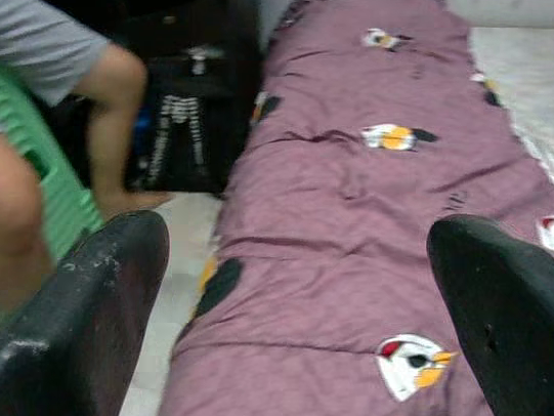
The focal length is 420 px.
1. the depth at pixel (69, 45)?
I'd estimate 0.841 m.
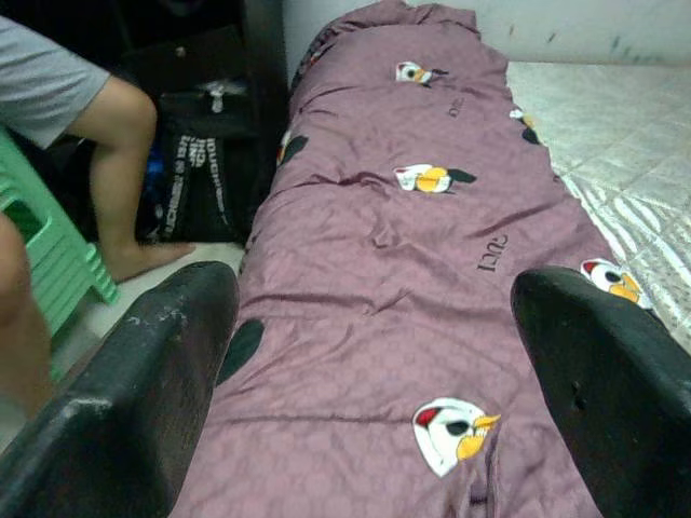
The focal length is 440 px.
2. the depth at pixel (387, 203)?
I'd estimate 0.669 m.
